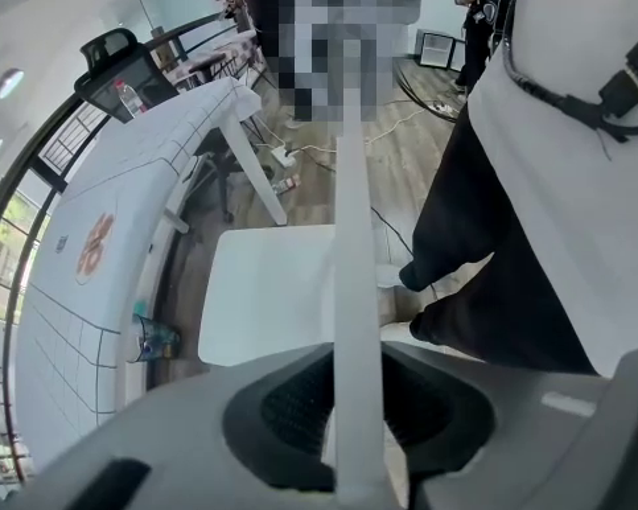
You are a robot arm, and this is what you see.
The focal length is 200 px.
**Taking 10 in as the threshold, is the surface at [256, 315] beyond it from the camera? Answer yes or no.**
Yes.

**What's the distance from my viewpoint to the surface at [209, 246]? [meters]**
Approximately 1.187 m.

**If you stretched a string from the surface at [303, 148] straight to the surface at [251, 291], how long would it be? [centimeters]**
Approximately 126.2 cm.

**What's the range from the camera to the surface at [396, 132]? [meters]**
Approximately 1.330 m.

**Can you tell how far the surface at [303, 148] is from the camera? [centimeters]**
Approximately 139.2 cm.

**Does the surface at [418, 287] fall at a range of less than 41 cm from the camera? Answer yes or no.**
No.

